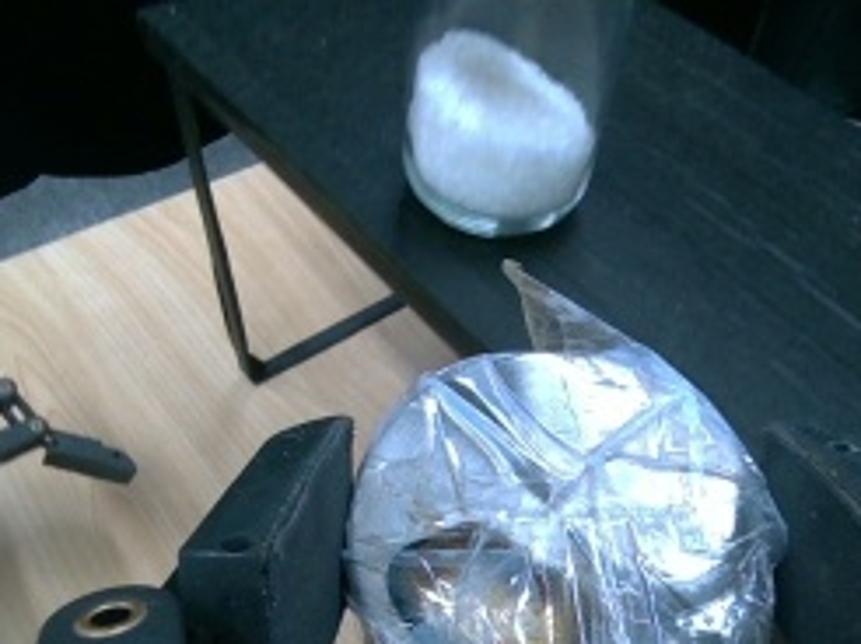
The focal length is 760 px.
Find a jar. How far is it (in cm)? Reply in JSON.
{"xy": [512, 57], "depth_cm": 18.8}
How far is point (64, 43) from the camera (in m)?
1.04
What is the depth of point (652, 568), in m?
0.08
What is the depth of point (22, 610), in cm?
37.6
